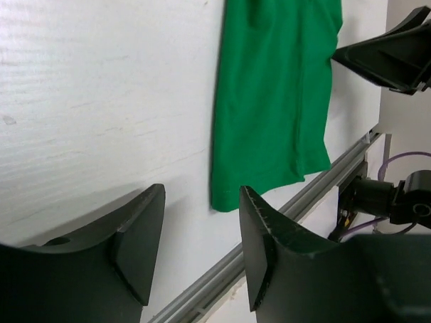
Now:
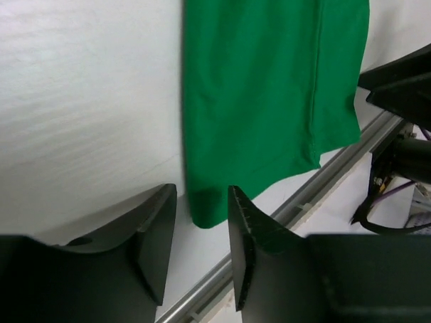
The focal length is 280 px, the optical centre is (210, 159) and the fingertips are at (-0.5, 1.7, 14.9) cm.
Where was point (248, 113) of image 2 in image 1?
[254, 127]
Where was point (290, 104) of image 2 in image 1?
[281, 129]
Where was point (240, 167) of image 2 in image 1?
[247, 169]
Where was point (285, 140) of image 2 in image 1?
[278, 156]
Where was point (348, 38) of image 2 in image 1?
[320, 86]
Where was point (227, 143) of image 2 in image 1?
[240, 147]
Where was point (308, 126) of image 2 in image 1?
[295, 146]
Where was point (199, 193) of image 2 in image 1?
[221, 181]
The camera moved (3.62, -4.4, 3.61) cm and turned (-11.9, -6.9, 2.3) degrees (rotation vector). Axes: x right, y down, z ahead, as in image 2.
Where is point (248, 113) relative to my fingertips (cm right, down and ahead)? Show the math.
Same point in image 1: (254, 127)
Lens distortion: small
Corrected for the turn = (254, 127) rotated by (11.9, 6.9, -2.3) degrees = (290, 61)
Disparity in y = 61 − 113 = -52 px
Pixels from centre = 61 − 159 = -98 px
Depth = (focal length × move down − pixels from centre × move ahead) / disparity = (280 × (-4.4) − (-98) × 3.61) / (-52) = (-1232 − (-353.78)) / (-52) = -878.22 / (-52) = 16.9 cm
Right of the camera = (x − centre x) × depth / focal length = (248 − 210) × 16.9 / 280 = 2.3 cm
Down from the camera = (y − centre y) × depth / focal length = (113 − 159) × 16.9 / 280 = -2.8 cm
Offset = (right, down, depth) − fingertips = (2.3, -2.8, 16.9) − (-0.5, 1.7, 14.9) = (2.8, -4.5, 2.0) cm
Is that point where the fingertips would close? no
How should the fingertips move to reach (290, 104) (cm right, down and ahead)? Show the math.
Same point in image 1: (281, 129)
Lens distortion: small
Corrected for the turn = (281, 129) rotated by (11.9, 6.9, -2.3) degrees = (320, 62)
Disparity in y = 62 − 104 = -42 px
Pixels from centre = 62 − 159 = -97 px
Depth = (focal length × move down − pixels from centre × move ahead) / disparity = (280 × (-4.4) − (-97) × 3.61) / (-42) = (-1232 − (-350.17)) / (-42) = -881.83 / (-42) = 21.0 cm
Right of the camera = (x − centre x) × depth / focal length = (290 − 210) × 21.0 / 280 = 6.0 cm
Down from the camera = (y − centre y) × depth / focal length = (104 − 159) × 21.0 / 280 = -4.1 cm
Offset = (right, down, depth) − fingertips = (6.0, -4.1, 21.0) − (-0.5, 1.7, 14.9) = (6.5, -5.8, 6.1) cm
Is that point where the fingertips would close? no
